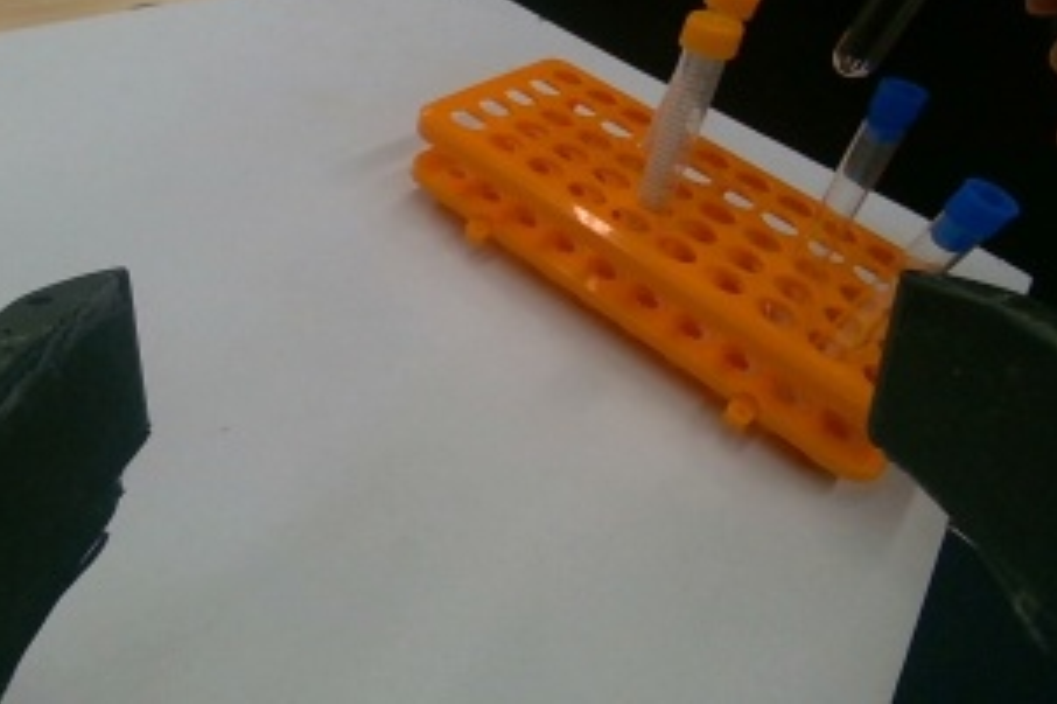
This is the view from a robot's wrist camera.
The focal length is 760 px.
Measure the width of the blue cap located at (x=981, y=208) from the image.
0.016 metres.
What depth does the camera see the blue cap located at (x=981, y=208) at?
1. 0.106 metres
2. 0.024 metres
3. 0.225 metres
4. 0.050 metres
3
